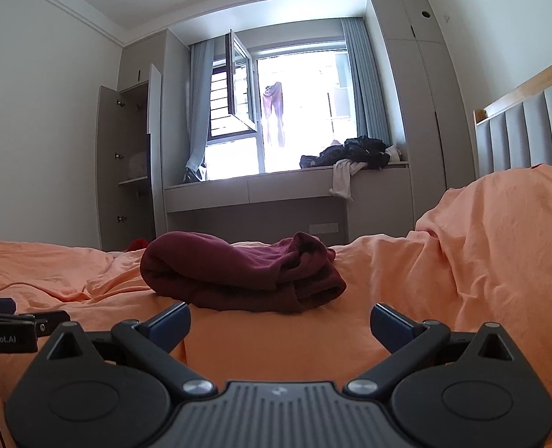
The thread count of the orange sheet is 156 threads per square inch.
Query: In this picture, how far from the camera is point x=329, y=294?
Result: 12.6 in
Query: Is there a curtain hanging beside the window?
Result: Yes, there is.
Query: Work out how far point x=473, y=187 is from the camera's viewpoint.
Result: 24.8 in
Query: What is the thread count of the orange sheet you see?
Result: The orange sheet has a thread count of 156 threads per square inch.
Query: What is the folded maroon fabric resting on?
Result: The orange bedding
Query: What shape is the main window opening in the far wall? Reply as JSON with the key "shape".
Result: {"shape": "rectangular"}
